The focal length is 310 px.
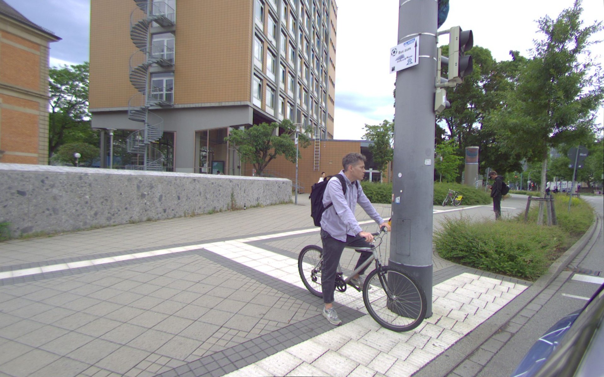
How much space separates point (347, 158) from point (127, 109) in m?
28.8

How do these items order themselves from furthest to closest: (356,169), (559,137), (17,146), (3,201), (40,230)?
(17,146) > (559,137) > (40,230) > (3,201) > (356,169)

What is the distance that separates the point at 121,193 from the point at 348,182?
698 centimetres

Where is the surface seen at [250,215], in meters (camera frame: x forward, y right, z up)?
(10.91, -1.66, -1.01)

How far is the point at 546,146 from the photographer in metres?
9.13

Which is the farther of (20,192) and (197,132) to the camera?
(197,132)

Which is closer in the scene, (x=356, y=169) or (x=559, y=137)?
(x=356, y=169)

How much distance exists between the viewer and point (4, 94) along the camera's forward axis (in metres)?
20.1

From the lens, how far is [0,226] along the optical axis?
579cm

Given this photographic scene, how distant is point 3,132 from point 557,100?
2865cm

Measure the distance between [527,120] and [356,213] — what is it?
8.32m

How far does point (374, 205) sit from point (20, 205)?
6.83 metres

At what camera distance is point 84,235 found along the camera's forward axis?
21.8 feet

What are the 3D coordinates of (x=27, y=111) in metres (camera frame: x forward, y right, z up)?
(21.47, -18.59, 4.86)

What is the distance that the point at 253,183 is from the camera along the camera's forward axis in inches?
539

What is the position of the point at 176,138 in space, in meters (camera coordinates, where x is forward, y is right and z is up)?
(29.35, -11.47, 4.25)

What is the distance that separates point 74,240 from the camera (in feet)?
20.1

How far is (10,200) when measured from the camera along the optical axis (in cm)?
599

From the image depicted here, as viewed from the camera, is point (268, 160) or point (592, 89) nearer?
point (592, 89)

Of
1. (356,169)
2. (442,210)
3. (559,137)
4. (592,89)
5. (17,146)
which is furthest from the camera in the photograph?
(17,146)

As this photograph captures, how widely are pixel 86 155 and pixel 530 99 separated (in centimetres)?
3828

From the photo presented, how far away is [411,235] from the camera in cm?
834

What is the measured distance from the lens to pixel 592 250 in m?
7.63
